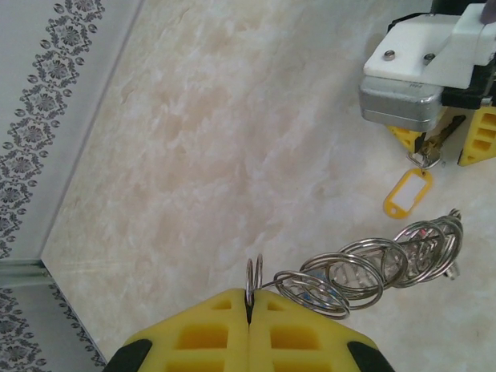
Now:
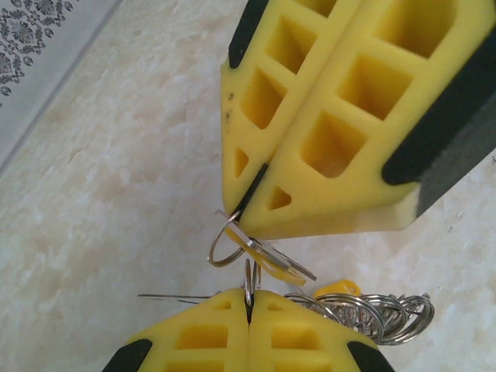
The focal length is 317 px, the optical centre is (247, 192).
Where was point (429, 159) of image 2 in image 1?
out of view
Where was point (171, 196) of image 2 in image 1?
[274, 39]
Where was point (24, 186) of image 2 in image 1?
[144, 50]
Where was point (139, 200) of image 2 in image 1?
[244, 46]
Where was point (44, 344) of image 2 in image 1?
[174, 172]
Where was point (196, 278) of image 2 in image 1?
[298, 111]
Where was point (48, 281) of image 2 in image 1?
[172, 125]
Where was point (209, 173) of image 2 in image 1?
[312, 9]
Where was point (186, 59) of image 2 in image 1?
out of view
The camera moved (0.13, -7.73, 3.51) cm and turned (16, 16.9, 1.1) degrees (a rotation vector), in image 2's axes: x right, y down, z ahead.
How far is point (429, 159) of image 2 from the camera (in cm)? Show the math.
Same point in image 1: out of view, so can't triangulate
Depth by eye ≈ 4.7 cm
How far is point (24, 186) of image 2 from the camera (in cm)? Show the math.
Same point in image 1: (144, 50)
Lens distortion: small
Without the rotation = (144, 50) rotated by (-16, -16.9, -1.1) degrees = (38, 137)
Shift in y = 137 - 186 = -49 px
Pixels from centre = 137 - 192 = -55 px
Depth = (focal length · move down - pixels from centre · move ahead) / shift = (317 · (-7.73) - (-55) · 3.51) / (-49) = (-2450.41 - (-193.05)) / (-49) = -2257.36 / (-49) = 46.1 cm
